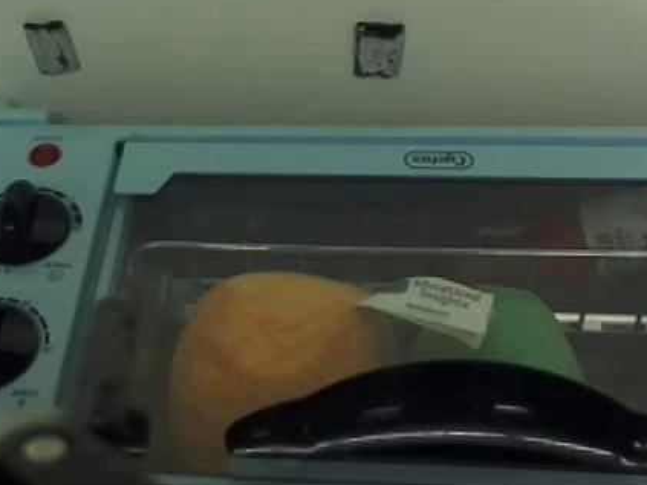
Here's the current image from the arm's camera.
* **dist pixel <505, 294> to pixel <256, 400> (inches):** 3.8
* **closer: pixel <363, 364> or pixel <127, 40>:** pixel <363, 364>
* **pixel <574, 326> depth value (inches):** 15.3
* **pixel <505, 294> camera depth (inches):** 15.6
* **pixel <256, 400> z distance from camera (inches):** 14.1
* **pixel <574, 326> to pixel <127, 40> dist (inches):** 8.2
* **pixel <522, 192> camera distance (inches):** 16.6
